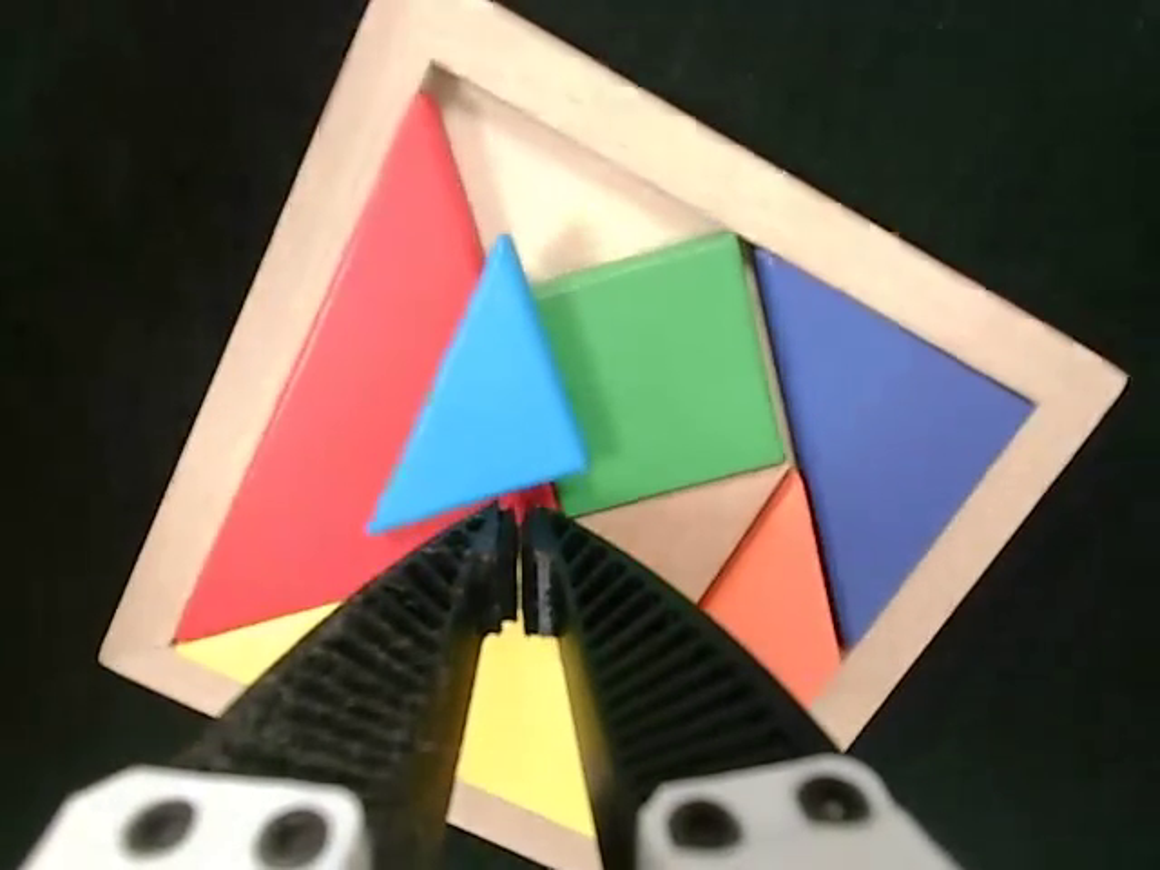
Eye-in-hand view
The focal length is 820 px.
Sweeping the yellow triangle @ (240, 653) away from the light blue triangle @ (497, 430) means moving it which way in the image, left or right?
left
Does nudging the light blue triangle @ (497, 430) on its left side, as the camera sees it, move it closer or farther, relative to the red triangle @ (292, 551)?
farther
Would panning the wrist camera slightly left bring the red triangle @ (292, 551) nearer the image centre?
yes
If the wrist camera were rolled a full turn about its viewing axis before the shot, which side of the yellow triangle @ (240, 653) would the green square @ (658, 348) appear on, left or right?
right
